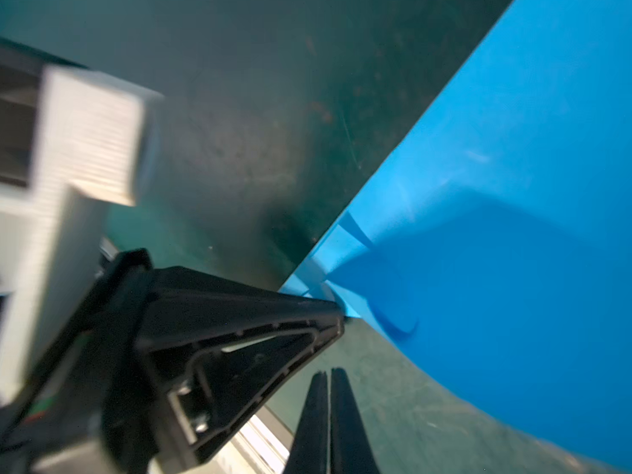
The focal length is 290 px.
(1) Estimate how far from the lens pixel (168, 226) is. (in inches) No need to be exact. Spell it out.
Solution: Nine inches.
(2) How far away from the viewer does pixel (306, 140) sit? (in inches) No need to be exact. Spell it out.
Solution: Five inches.
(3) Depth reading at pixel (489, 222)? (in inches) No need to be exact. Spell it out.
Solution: Three inches.
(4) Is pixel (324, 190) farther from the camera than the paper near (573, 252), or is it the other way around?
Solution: Pixel (324, 190).
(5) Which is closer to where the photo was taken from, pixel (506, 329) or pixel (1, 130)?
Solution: Pixel (1, 130).
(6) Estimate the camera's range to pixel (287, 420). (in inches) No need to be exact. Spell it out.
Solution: Eight inches.
